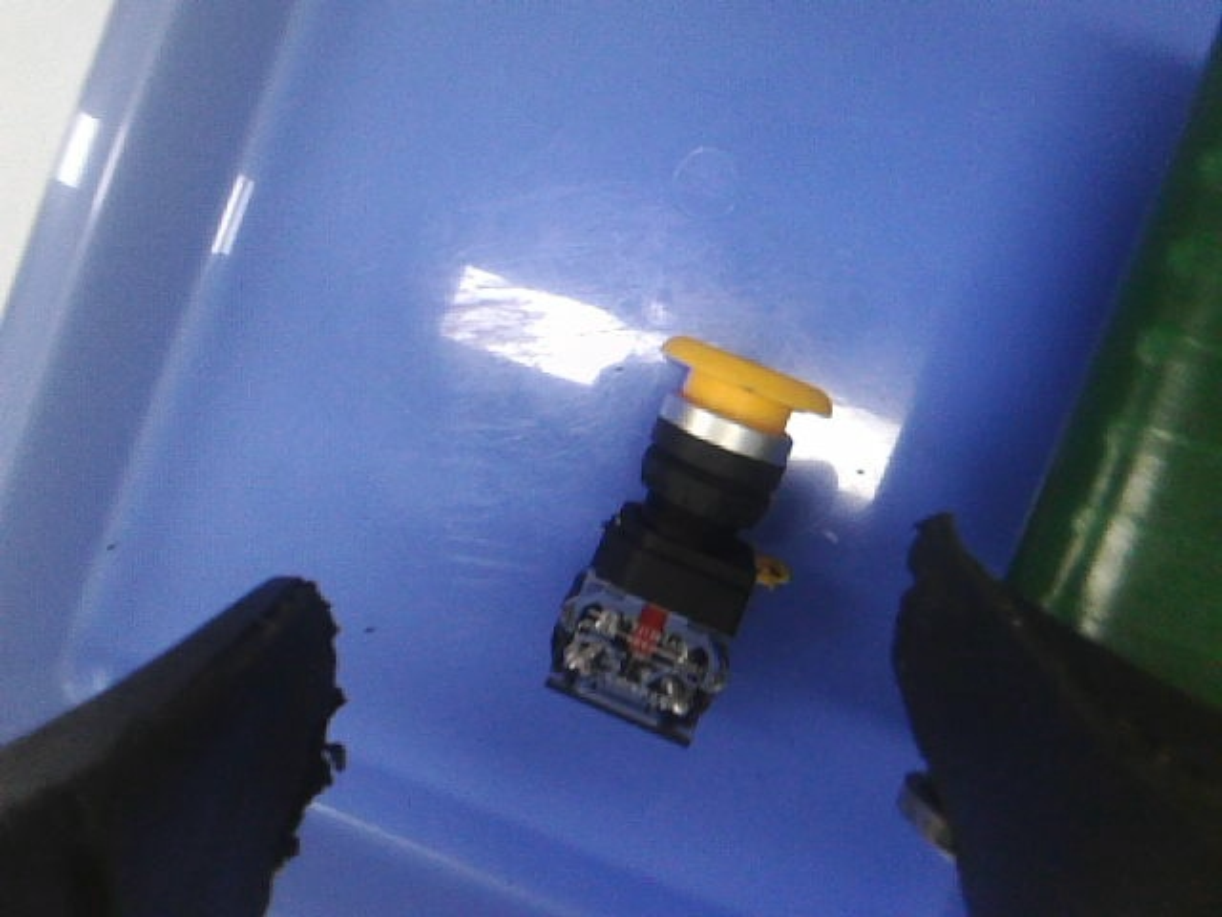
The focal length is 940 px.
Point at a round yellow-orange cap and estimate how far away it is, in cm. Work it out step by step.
Position in the image: (728, 383)
Edge pixels: (731, 417), (754, 362)
Apparent size = sqrt((754 - 731)^2 + (417 - 362)^2) = 60 px
True size ≈ 1.2 cm
Depth = focal length * true size / apparent size = 940 * 1.2 / 60 = 18.8 cm
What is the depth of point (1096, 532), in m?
0.16
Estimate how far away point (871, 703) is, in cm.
21.6
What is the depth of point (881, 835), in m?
0.22
